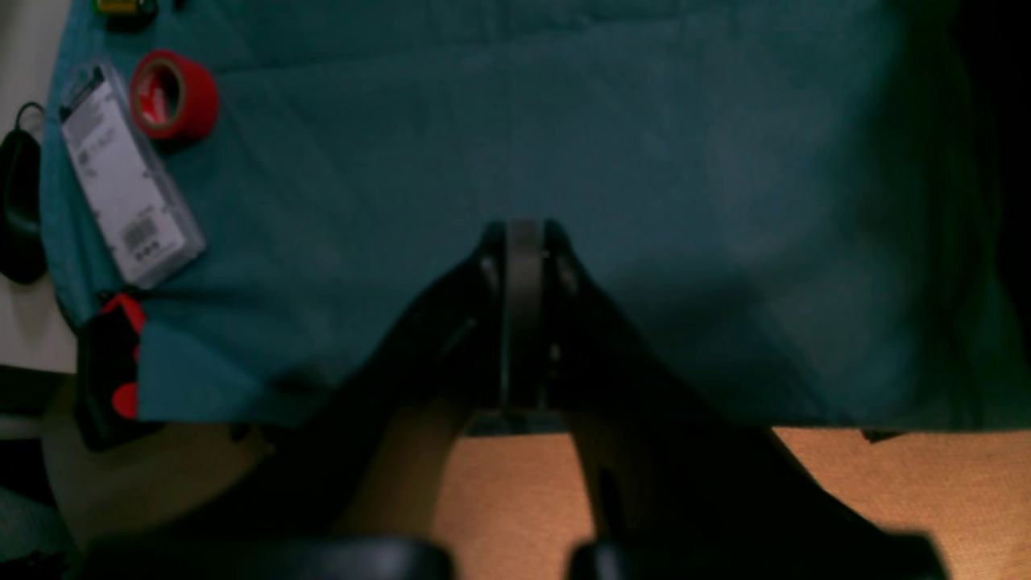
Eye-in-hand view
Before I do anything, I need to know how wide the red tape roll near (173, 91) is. Around 4.9 centimeters
